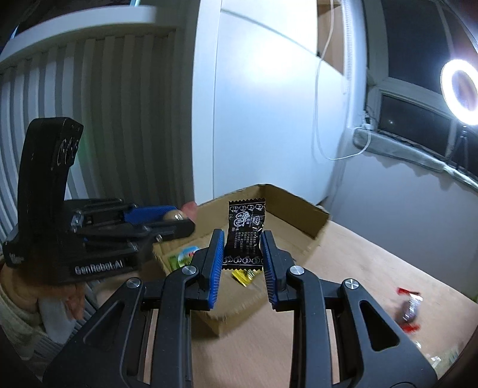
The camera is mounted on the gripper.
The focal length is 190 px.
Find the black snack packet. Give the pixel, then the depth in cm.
(245, 236), 12cm
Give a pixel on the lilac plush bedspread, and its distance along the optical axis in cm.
no lilac plush bedspread visible
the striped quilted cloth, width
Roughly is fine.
not in frame
